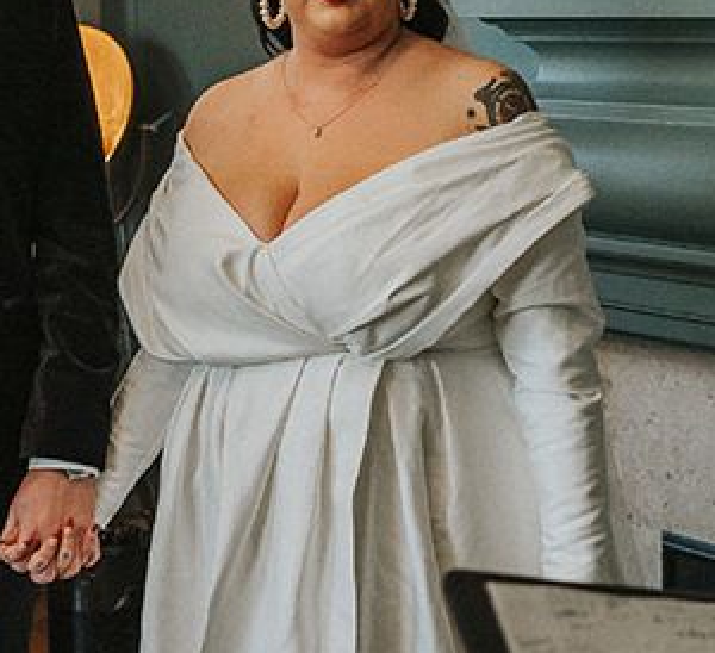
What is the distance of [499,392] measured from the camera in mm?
2423

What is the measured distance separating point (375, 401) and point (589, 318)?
26 centimetres

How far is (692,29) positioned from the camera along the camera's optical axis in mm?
2966

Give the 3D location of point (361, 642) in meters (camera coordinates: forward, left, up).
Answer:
(2.38, 0.00, -0.35)

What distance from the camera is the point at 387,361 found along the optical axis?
2382 millimetres

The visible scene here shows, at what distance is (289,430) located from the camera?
240 cm

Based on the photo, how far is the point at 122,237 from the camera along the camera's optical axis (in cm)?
496

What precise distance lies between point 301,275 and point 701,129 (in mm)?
876

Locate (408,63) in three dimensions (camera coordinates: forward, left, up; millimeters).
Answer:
(2447, -59, 306)

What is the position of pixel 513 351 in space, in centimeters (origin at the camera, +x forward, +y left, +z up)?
(236, -17, -3)

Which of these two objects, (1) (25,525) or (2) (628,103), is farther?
(2) (628,103)

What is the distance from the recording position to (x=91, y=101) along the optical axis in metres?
2.56

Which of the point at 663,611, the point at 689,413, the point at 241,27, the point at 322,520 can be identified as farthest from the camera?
the point at 241,27

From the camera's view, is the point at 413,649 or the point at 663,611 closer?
the point at 663,611

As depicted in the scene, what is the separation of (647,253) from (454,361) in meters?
0.77

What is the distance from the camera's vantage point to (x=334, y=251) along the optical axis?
7.59 ft

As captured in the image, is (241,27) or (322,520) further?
(241,27)

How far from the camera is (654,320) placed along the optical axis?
10.3 ft

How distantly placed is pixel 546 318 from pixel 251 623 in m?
0.50

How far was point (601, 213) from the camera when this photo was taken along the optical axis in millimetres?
3172

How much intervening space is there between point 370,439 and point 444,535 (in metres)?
0.14

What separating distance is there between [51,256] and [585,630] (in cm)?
156

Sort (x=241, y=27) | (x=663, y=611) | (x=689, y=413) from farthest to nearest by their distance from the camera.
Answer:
(x=241, y=27)
(x=689, y=413)
(x=663, y=611)
